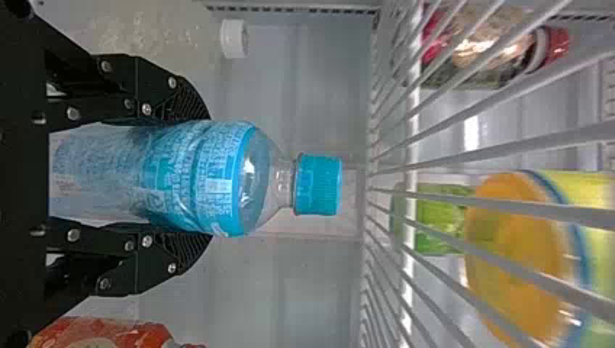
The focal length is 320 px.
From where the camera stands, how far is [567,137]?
67 millimetres

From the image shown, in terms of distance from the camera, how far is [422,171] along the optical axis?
39.7 centimetres

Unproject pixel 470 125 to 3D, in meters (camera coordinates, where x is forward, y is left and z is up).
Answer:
(0.403, -0.203, 0.061)

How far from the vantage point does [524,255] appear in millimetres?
93

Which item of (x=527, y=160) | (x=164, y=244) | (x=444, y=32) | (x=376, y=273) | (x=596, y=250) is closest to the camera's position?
(x=596, y=250)

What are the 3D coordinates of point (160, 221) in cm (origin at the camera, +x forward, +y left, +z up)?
(15.2, 7.3, -2.3)

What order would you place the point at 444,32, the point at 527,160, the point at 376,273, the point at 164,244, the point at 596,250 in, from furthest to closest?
the point at 527,160, the point at 376,273, the point at 444,32, the point at 164,244, the point at 596,250

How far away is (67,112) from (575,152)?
51.1 cm

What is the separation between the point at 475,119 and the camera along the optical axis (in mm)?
403

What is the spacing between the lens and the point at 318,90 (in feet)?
1.324

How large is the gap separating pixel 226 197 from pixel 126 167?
0.168ft

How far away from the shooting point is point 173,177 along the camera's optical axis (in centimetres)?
13.9

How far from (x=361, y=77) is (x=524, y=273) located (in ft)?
1.174

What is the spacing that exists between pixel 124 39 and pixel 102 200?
0.147m

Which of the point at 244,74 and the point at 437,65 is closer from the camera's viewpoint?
the point at 437,65

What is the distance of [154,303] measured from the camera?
0.402 metres

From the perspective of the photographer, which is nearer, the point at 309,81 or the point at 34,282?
the point at 34,282

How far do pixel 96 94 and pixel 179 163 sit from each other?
0.132 feet

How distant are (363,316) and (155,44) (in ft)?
1.126

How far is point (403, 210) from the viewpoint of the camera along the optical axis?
213 millimetres

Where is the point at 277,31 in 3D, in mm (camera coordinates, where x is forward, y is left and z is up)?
(402, 44, 181)

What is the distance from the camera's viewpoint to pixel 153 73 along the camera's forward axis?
13.7 centimetres
